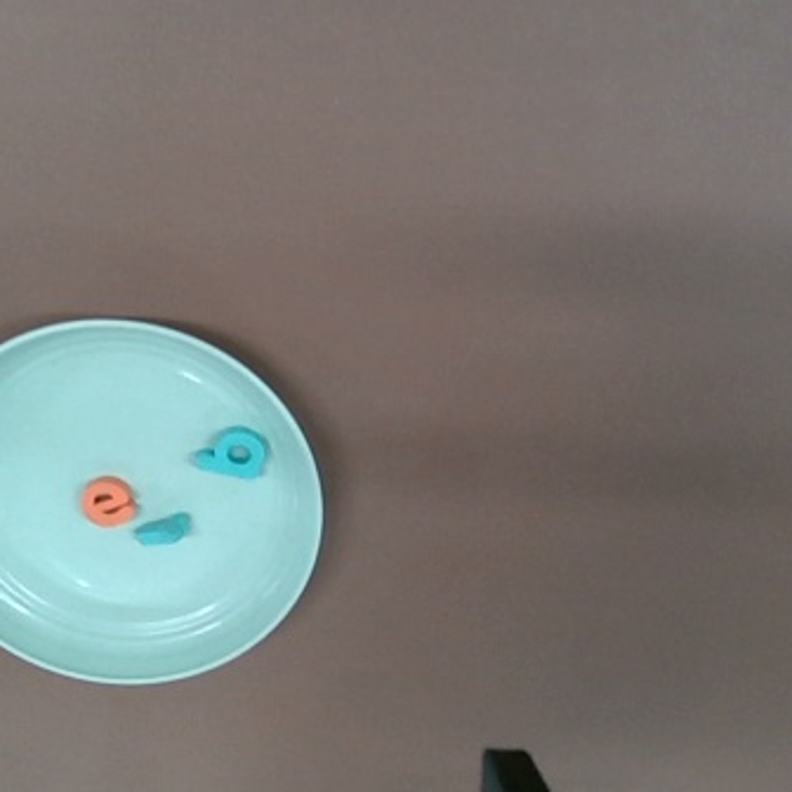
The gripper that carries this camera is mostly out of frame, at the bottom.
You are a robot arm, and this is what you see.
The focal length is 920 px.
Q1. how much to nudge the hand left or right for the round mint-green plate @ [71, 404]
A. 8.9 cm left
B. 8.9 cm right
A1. A

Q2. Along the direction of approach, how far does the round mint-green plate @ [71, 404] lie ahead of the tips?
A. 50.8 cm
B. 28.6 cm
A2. B

